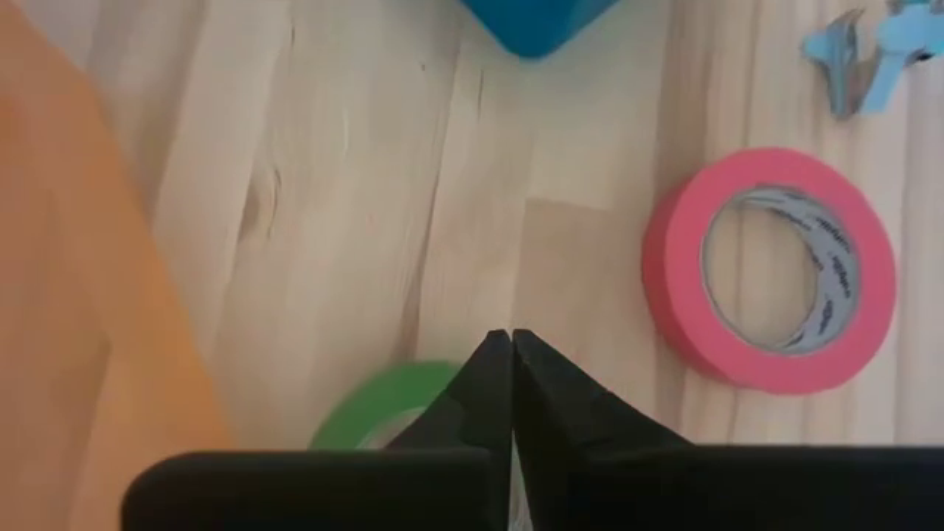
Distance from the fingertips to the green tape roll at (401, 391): 12.2 cm.
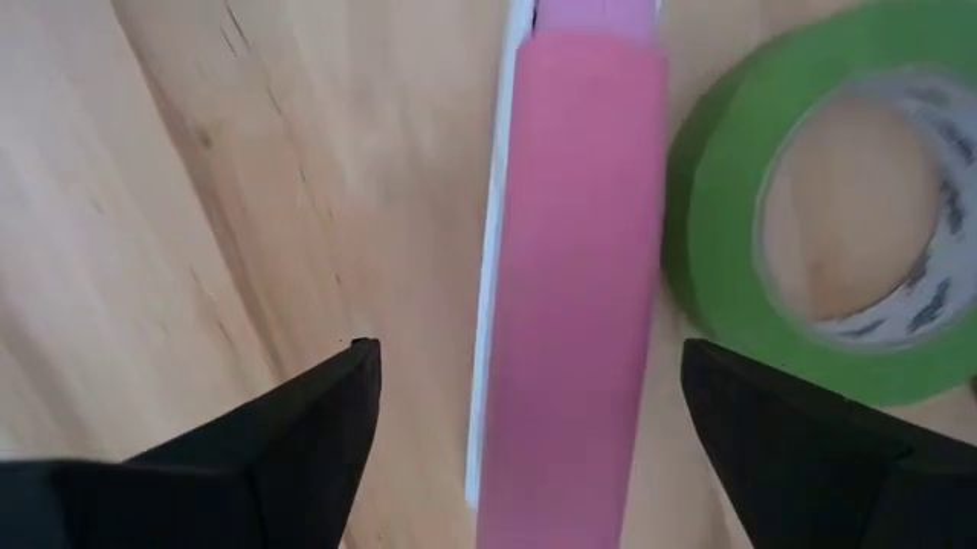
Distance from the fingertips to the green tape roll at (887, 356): 12.0 cm.
